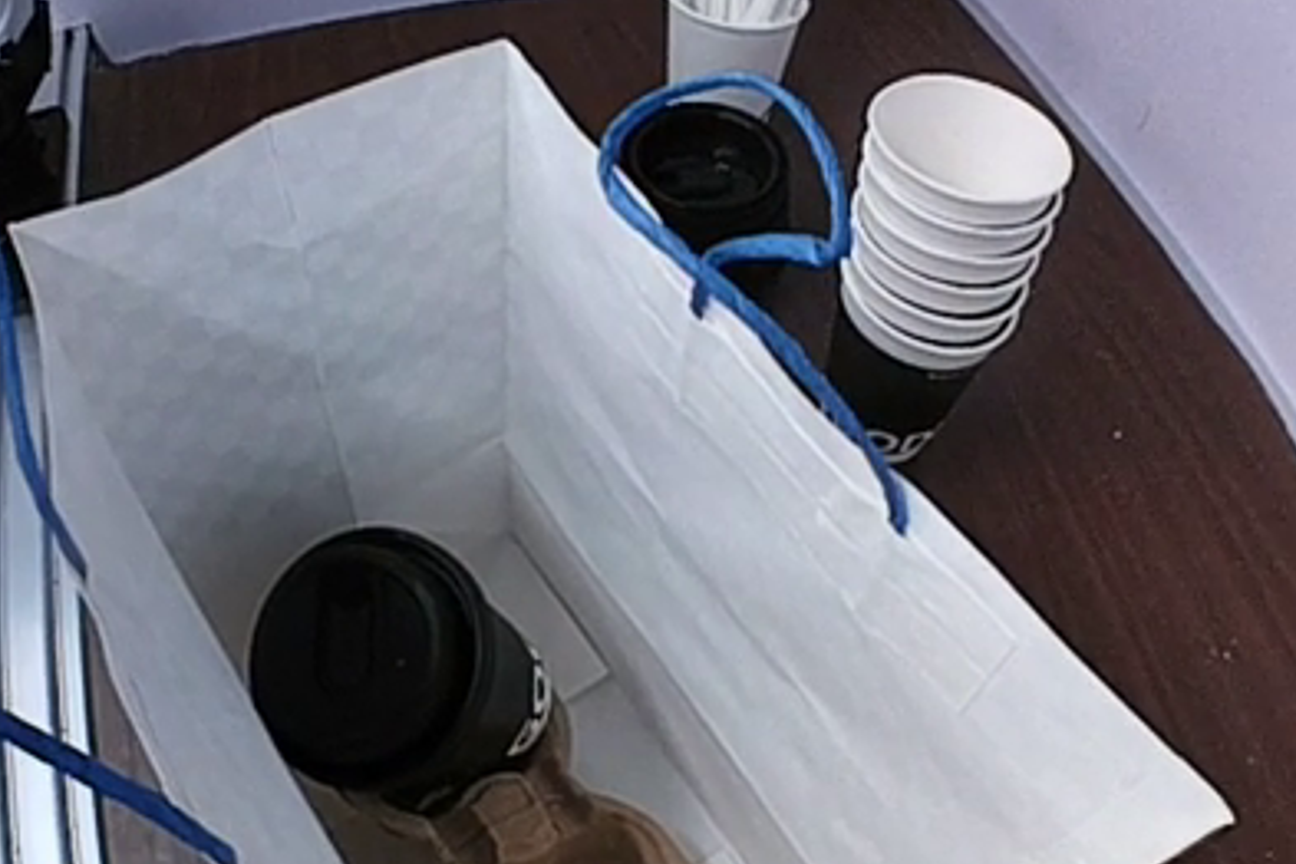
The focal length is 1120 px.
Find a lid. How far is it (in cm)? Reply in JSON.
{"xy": [364, 644], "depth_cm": 35.8}
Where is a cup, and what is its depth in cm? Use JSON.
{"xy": [707, 47], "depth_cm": 61.8}
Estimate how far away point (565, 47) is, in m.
0.756
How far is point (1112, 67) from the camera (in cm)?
70.8
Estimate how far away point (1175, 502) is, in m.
0.561
